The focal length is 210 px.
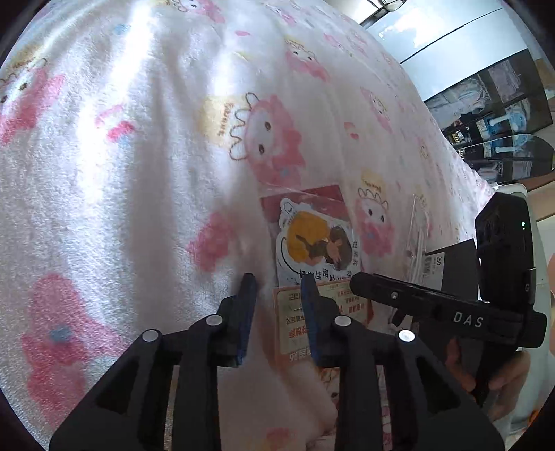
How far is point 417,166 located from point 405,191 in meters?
0.139

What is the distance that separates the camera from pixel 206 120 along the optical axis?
11.8 cm

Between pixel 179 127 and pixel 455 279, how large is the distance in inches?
14.06

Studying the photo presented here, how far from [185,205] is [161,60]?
0.112m

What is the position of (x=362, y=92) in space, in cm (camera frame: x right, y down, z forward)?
(14.0, -22.0, 27.9)

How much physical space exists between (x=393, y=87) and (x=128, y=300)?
708mm

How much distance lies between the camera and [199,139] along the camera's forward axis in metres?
0.114

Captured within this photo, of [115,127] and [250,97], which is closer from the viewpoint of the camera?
[115,127]

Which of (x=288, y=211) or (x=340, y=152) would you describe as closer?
(x=288, y=211)

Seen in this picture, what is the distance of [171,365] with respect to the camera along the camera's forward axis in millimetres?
62

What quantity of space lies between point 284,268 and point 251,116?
10.8cm

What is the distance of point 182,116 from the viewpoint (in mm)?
108

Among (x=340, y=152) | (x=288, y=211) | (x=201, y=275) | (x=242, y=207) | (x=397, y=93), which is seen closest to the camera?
(x=201, y=275)

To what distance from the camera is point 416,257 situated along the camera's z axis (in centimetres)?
24.6

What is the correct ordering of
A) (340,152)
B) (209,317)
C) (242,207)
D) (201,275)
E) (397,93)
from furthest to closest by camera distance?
(397,93) > (340,152) > (242,207) > (201,275) > (209,317)

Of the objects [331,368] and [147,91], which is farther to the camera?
[331,368]

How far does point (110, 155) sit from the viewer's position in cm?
7.8

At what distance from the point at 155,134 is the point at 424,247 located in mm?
352

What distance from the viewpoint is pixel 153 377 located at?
4.6 cm

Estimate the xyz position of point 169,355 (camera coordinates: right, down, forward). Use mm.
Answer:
(-40, 48, 62)

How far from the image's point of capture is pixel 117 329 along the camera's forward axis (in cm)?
6.5

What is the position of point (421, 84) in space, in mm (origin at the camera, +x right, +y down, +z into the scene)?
(1213, -1188, 1166)

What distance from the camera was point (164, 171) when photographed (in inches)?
3.85
